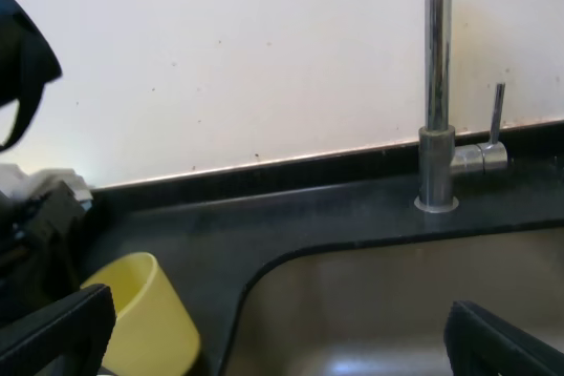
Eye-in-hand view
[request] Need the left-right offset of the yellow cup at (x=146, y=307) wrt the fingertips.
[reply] left by 9.5 centimetres
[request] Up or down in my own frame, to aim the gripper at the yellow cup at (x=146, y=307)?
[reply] down
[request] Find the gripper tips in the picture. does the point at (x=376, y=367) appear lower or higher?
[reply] lower
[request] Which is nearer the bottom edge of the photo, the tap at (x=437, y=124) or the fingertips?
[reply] the fingertips
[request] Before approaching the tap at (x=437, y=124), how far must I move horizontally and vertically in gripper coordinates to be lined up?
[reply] right by 16.5 centimetres; down by 3.6 centimetres
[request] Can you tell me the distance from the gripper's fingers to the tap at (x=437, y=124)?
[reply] ~33.9 centimetres
